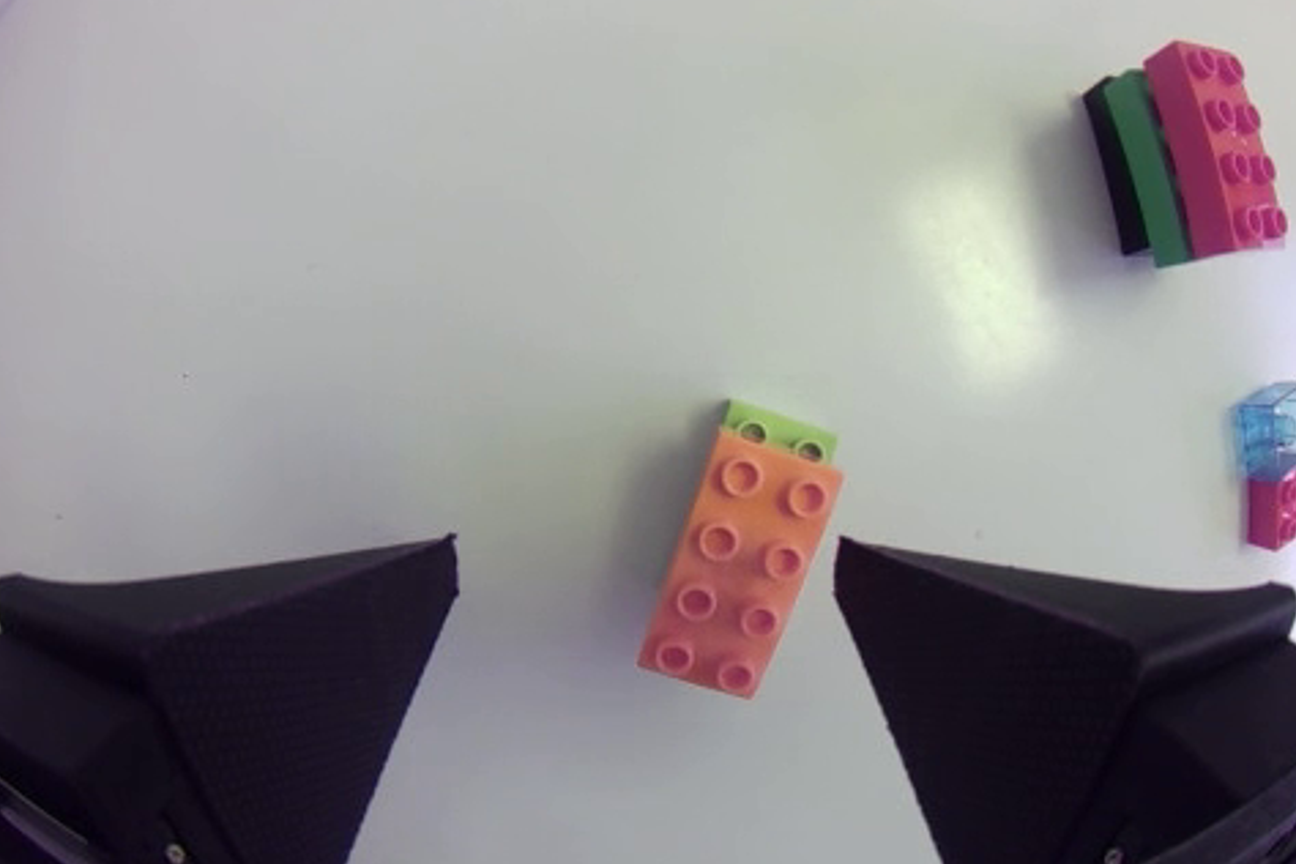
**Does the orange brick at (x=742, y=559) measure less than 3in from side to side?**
Yes

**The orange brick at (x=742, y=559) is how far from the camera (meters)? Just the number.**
0.142

